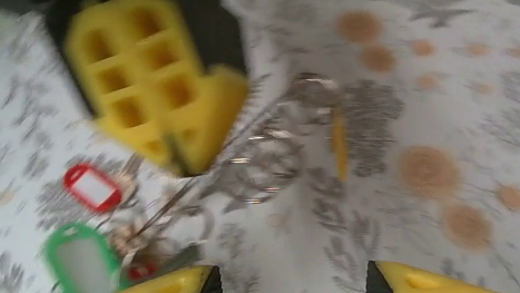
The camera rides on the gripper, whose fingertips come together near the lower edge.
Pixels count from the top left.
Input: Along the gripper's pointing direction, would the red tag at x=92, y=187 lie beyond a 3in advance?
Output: yep
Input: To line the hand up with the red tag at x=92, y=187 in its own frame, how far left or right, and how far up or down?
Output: left by 0.130m, down by 0.091m
